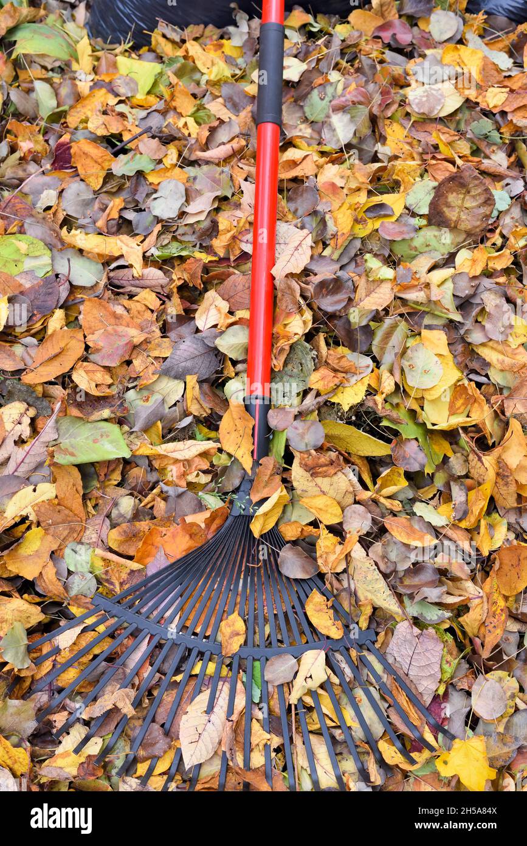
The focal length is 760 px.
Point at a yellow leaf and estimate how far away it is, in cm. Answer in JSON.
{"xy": [106, 246], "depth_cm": 83.3}
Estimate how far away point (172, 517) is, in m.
0.758
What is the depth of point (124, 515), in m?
0.761
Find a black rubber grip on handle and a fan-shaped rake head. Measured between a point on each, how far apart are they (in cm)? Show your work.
Black rubber grip on handle: pixel (270, 75), depth ≈ 85.4 cm
Fan-shaped rake head: pixel (236, 685), depth ≈ 70.4 cm
Gap across the image ≈ 63.2 cm
Depth gap = 85.4 - 70.4 = 15.0 cm
Total distance = sqrt(gap across the image^2 + depth gap^2) = sqrt(63.2^2 + 15.0^2) = 65.0 cm
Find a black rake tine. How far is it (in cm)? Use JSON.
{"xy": [279, 687], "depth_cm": 70.7}
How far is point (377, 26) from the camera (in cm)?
95.7
